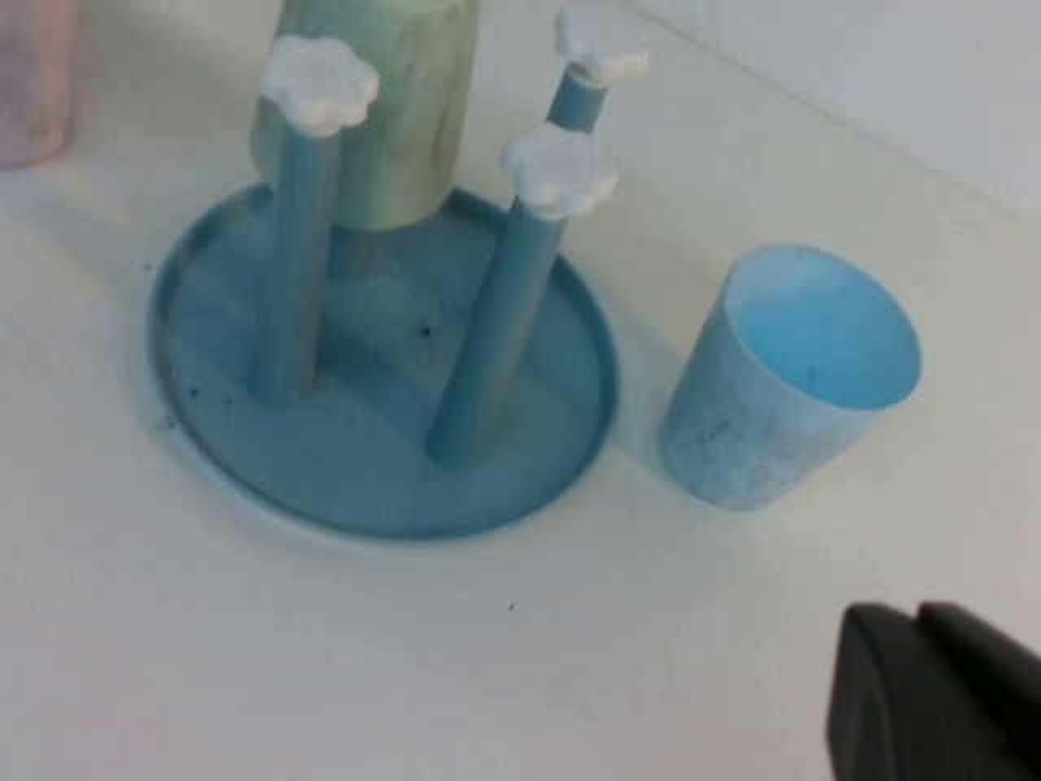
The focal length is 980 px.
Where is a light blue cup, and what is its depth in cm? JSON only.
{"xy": [792, 396], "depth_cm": 33.2}
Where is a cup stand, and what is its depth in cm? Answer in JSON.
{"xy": [379, 449], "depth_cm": 37.2}
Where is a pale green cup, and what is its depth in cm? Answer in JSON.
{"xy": [392, 100], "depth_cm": 31.8}
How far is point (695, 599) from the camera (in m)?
0.375
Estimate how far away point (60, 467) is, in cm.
33.4
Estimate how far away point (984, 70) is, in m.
0.542
